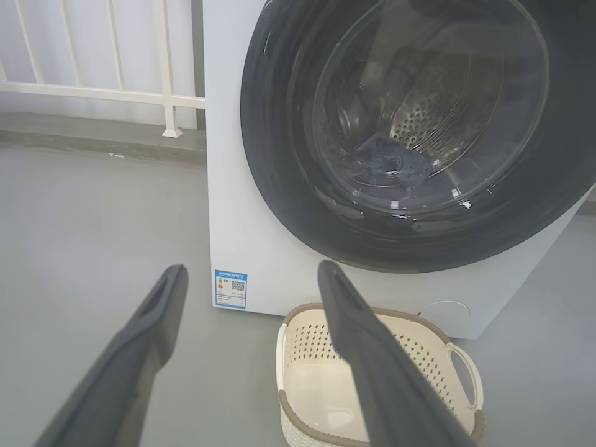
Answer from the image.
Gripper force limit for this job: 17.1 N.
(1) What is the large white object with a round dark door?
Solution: It is a front-loading washing machine.
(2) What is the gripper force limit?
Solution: The gripper force limit is 17.1 N.
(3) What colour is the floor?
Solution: The floor is grey.
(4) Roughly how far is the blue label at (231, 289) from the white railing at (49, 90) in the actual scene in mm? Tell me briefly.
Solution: Roughly 1279 millimetres in a straight line.
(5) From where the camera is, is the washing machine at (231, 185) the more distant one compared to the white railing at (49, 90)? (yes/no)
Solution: no
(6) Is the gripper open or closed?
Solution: The gripper is open.
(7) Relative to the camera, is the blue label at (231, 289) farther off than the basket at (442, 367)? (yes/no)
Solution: yes
